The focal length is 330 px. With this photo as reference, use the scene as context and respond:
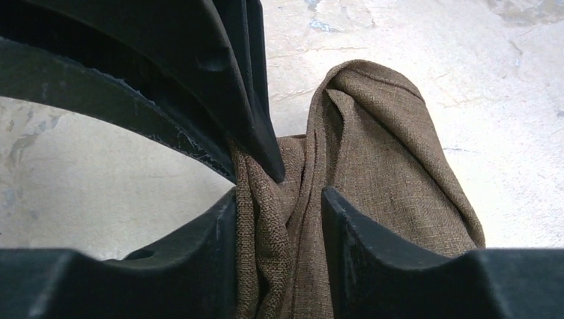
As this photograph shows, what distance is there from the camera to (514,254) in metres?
0.034

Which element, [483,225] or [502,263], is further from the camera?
[483,225]

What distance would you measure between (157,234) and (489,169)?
0.668 feet

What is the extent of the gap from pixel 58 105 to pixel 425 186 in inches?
6.33

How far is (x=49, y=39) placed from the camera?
0.064 m

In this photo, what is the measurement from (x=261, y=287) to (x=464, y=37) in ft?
0.869

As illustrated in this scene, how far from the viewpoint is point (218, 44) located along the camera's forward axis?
0.079 m

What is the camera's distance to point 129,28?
2.50 inches

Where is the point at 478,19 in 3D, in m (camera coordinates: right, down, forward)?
(0.174, -0.124, 0.281)

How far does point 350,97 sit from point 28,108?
21.6 cm

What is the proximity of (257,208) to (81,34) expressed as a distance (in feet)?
0.250

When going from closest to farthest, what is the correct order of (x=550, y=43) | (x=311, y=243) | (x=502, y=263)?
1. (x=502, y=263)
2. (x=311, y=243)
3. (x=550, y=43)

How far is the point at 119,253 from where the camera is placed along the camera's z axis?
0.172 meters

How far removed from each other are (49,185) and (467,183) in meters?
0.252

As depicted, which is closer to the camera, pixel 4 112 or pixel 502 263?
pixel 502 263

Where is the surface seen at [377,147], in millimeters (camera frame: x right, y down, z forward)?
(54, -7, 183)

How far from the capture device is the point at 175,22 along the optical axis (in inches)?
2.63

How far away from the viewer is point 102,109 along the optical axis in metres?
0.087

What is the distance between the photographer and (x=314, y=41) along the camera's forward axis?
0.860 ft

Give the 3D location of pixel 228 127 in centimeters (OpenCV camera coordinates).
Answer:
(-1.8, -1.1, 10.8)

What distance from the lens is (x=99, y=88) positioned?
8.0 centimetres

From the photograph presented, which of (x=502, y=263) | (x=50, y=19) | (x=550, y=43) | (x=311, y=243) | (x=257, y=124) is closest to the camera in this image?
(x=502, y=263)

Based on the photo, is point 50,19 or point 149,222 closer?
point 50,19
